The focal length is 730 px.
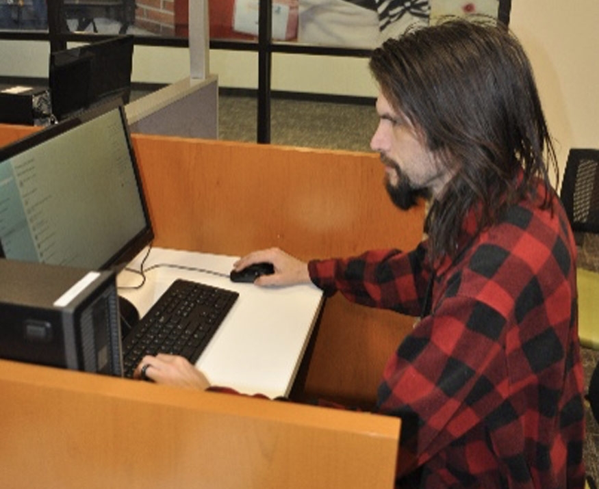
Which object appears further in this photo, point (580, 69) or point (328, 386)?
point (580, 69)

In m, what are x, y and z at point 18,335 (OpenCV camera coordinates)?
(-0.29, 0.09, 0.75)

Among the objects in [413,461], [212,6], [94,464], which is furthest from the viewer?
[212,6]

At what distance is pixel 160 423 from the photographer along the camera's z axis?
72 centimetres

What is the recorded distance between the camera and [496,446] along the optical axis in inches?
40.8

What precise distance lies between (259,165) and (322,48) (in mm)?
2637

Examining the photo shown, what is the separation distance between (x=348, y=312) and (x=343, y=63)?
2.99 metres

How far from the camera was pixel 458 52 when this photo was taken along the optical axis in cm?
106

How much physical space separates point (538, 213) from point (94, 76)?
164 centimetres

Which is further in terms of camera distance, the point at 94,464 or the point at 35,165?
the point at 35,165

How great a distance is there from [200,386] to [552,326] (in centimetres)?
50

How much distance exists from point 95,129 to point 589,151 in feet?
5.14

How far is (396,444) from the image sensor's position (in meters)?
0.68

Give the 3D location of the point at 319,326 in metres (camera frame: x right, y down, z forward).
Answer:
(0.05, 0.21, 1.83)

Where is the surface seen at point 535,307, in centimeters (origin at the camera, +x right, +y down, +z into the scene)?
(32, 9, 99)

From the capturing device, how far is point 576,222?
2.29m

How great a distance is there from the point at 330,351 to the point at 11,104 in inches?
47.6

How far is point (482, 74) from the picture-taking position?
1.04 meters

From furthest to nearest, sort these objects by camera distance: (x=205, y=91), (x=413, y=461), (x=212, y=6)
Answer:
(x=212, y=6)
(x=205, y=91)
(x=413, y=461)

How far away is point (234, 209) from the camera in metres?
1.72

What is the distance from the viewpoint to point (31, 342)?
29.5 inches

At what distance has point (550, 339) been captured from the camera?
39.8 inches

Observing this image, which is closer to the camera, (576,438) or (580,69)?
(576,438)
